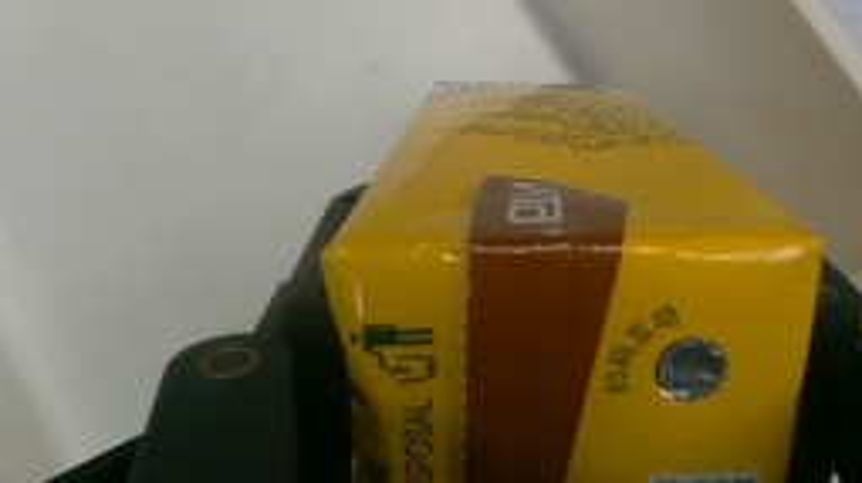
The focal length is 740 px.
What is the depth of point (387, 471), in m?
0.073
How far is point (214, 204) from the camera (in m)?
0.202
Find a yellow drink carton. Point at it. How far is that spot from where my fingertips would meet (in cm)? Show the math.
Where the fingertips would meet: at (557, 258), depth ≈ 11.2 cm
Yellow drink carton: at (569, 369), depth ≈ 6.9 cm
Ahead = object depth - fingertip depth = 6.9 - 11.2 = -4.3 cm
Right of the fingertips ≈ -0.2 cm
Down from the fingertips ≈ 0.8 cm
Straight-line distance = √(ahead² + right² + down²) = √((-4.3)² + (-0.2)² + 0.8²) = 4.4 cm
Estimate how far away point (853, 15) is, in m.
0.212
